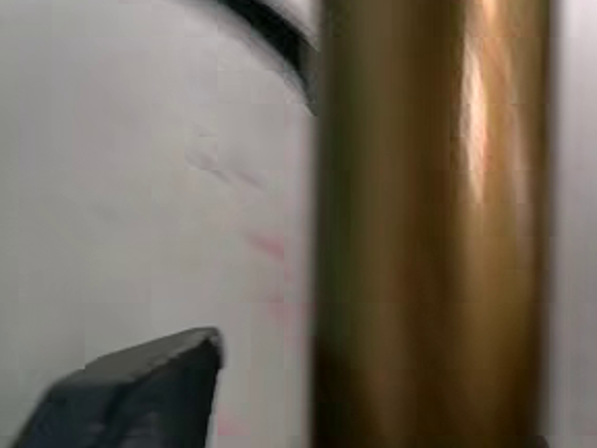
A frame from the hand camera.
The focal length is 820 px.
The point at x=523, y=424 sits 77 mm from the camera.
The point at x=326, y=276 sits 83 mm from the camera.
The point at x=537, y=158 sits 80 mm from the camera.
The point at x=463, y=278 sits 76 mm from the camera.
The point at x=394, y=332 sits 77 mm from the camera.
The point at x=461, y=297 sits 76 mm from the camera.
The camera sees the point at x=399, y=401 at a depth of 75 mm.
